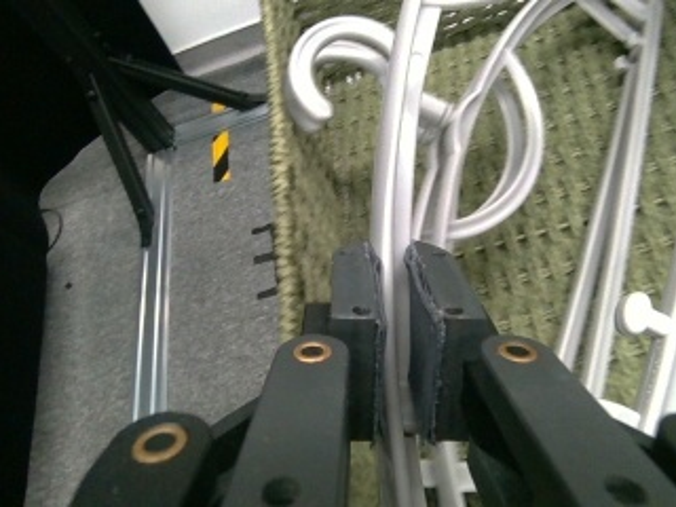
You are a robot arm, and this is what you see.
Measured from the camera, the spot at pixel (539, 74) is 31.0 cm away.
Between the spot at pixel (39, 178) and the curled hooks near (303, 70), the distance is 121.4 cm.
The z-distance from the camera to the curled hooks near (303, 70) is 21.5 cm.
